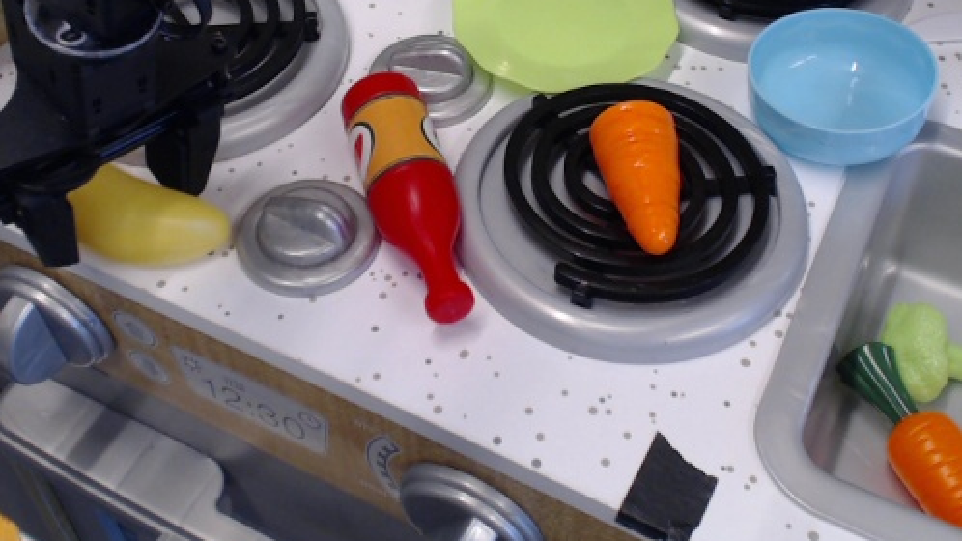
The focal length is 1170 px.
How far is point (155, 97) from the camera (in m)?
0.391
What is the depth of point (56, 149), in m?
0.375
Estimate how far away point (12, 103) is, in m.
0.382
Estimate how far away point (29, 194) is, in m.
0.379
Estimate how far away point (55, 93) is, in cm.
38.0
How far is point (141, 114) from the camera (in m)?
0.390
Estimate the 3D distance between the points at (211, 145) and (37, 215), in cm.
7.0
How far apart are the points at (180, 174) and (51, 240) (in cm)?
6.0
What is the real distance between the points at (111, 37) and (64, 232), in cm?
9.1
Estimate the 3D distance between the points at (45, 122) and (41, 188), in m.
0.021
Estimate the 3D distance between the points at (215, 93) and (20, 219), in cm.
7.7
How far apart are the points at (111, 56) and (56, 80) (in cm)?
3.6
